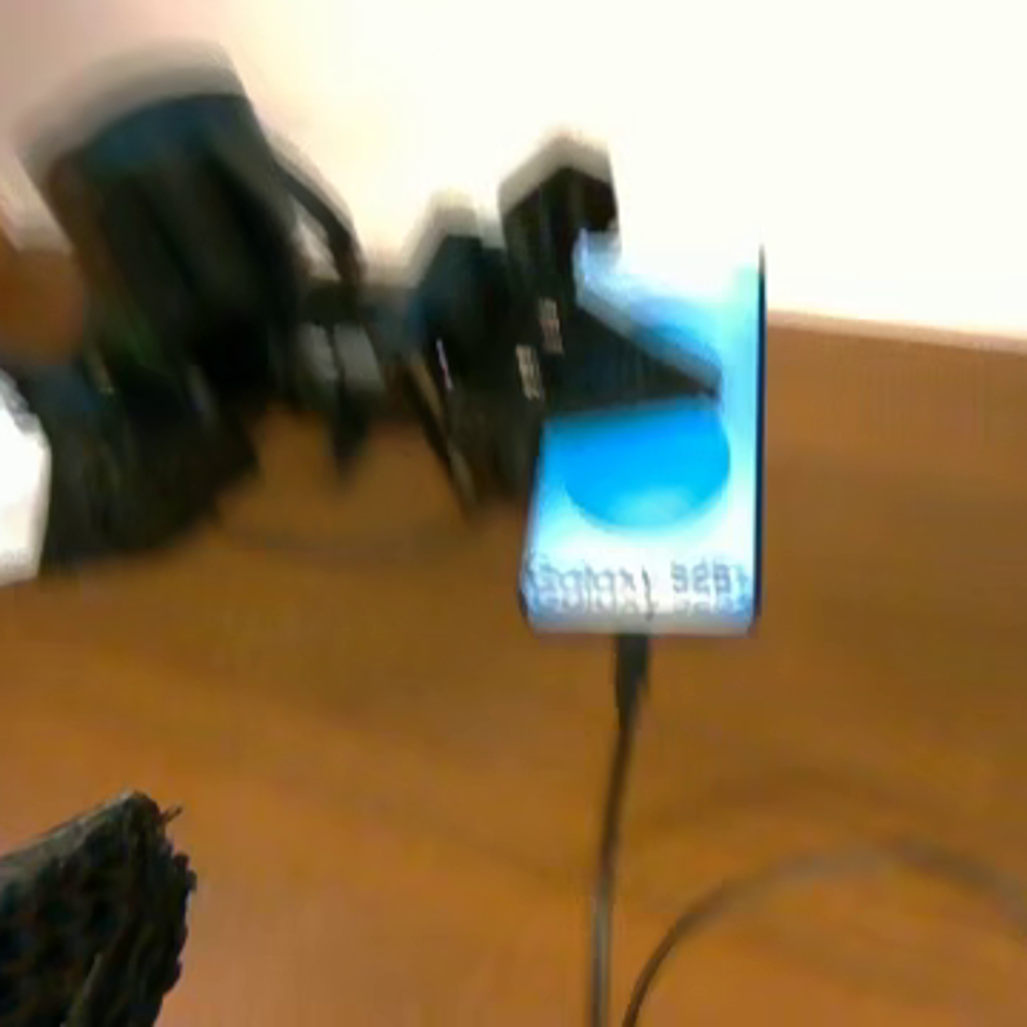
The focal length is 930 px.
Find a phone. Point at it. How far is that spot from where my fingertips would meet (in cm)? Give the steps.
Where the fingertips would meet: pixel (620, 851), depth ≈ 9.5 cm
Phone: pixel (646, 497), depth ≈ 30.3 cm
Forward = object depth - fingertip depth = 30.3 - 9.5 = 20.8 cm
Right of the fingertips ≈ 0.8 cm
Down from the fingertips ≈ -3.9 cm
Total distance = sqrt(forward^2 + right^2 + down^2) = sqrt(20.8^2 + 0.8^2 + (-3.9)^2) = 21.2 cm
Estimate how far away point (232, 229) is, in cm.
29.9
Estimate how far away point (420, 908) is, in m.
0.48
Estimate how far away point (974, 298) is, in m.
0.68
